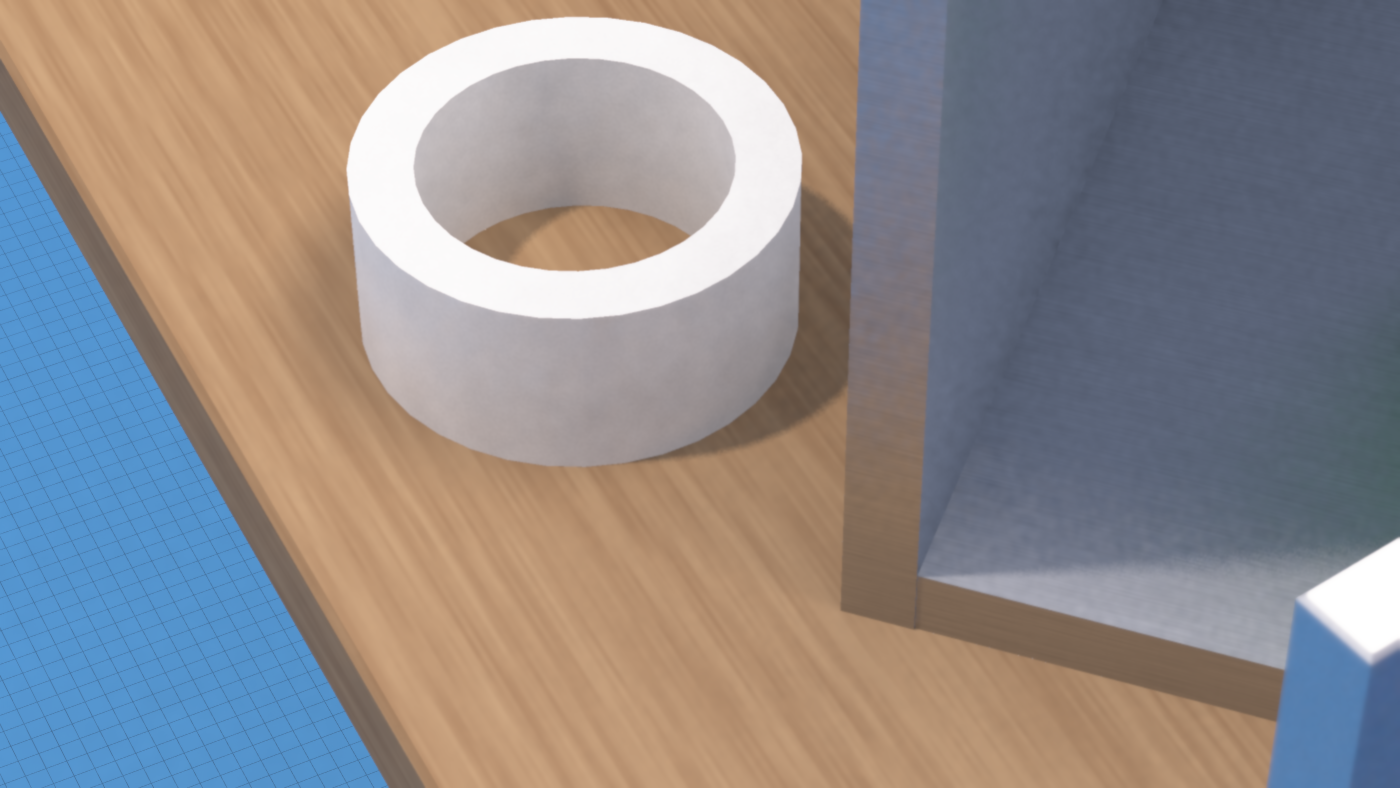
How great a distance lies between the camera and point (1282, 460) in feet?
2.925

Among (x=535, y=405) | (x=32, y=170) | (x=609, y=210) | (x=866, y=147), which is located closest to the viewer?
(x=866, y=147)

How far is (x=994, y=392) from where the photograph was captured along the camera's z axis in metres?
0.906

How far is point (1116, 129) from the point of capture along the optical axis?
973 mm

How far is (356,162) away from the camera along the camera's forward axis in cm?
91.9

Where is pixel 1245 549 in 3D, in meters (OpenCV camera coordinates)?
(0.122, 0.035, 0.872)

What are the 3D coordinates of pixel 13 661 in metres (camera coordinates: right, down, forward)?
(-0.297, 0.116, 1.691)

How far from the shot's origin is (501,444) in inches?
35.97

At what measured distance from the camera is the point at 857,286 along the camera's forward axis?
2.662ft

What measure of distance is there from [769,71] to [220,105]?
0.142m

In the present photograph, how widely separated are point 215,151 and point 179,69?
0.114ft

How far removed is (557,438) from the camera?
909mm

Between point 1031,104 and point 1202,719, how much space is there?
141 millimetres

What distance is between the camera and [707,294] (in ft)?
2.920

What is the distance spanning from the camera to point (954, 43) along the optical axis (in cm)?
76.7

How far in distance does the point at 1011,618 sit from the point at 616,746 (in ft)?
0.302

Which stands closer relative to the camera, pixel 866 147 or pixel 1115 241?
pixel 866 147

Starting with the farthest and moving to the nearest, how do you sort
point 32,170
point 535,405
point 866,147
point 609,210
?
point 32,170
point 609,210
point 535,405
point 866,147

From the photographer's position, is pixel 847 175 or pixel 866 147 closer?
pixel 866 147

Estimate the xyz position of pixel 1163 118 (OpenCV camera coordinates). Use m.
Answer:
(0.116, -0.069, 0.976)

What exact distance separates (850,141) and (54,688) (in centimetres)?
77.7

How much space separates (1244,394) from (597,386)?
0.493 feet
